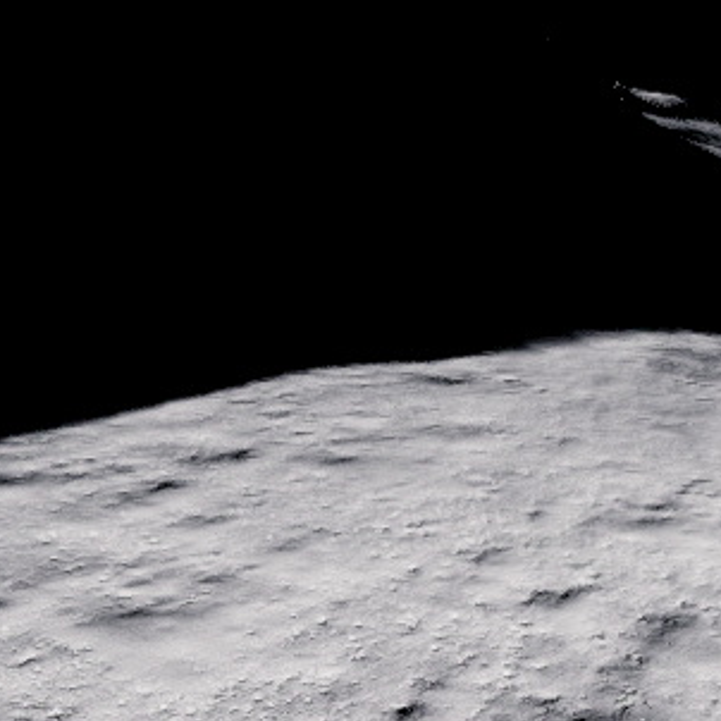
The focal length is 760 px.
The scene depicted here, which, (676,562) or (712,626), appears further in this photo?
(676,562)

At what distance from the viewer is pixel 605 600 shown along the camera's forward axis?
7142mm

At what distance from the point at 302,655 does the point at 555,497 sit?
14.8 ft

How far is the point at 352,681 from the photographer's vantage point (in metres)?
6.02

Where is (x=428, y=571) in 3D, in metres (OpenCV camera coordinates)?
(0.71, 2.23, 7.80)

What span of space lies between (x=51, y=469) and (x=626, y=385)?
10.1 meters

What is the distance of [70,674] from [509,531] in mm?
4761

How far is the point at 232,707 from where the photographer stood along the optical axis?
228 inches

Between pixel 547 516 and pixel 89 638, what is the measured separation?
5190 mm

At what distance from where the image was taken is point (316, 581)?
25.2 feet

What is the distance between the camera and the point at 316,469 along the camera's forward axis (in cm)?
1044

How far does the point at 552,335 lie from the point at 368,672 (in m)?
13.5

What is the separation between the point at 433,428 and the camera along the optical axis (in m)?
12.0

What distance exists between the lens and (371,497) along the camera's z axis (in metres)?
9.63

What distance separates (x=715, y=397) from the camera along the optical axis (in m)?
14.6

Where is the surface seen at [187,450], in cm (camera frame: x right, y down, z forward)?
(-228, 131, 1098)

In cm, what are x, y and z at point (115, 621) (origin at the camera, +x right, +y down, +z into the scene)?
(-217, 240, 707)

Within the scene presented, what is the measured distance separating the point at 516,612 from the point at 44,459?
6619 millimetres

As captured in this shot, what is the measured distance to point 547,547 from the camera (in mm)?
8281
